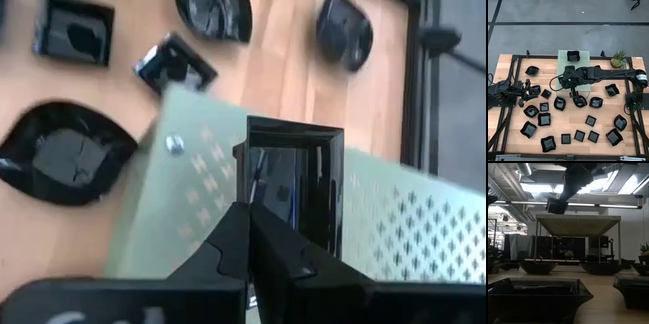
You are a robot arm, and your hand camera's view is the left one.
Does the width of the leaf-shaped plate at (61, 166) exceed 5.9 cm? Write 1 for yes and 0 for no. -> 1
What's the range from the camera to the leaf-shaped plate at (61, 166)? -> ~25.0 cm
